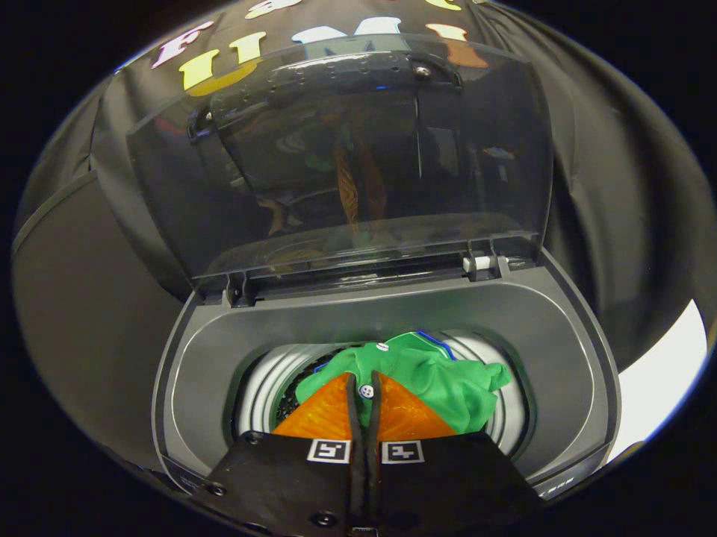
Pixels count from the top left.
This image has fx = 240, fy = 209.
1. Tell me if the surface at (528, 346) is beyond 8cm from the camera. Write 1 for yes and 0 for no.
1
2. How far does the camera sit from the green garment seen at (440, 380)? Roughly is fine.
12cm.
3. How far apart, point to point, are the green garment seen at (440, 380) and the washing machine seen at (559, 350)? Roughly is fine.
10cm.
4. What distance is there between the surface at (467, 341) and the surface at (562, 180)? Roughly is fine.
65cm.
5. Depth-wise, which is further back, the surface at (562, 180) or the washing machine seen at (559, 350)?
The surface at (562, 180).
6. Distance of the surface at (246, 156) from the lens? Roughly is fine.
14cm.
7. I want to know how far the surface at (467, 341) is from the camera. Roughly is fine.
21cm.
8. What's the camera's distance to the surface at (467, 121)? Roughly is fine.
12cm.
